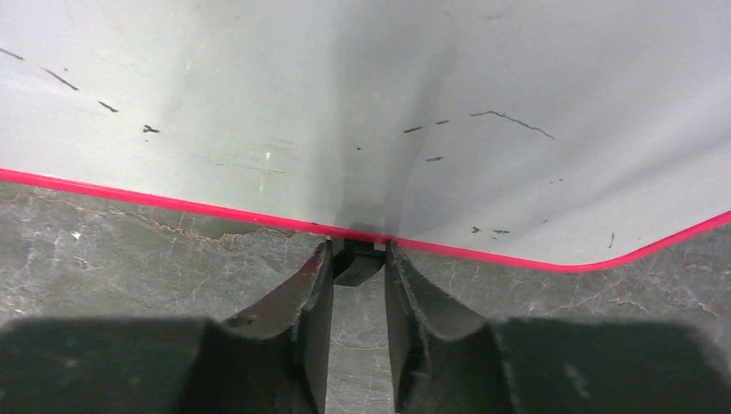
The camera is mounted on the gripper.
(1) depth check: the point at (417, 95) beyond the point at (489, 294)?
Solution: No.
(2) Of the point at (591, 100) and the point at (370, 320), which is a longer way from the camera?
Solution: point at (370, 320)
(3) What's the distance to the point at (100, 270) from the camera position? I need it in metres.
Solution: 0.149
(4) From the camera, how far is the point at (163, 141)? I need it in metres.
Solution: 0.111
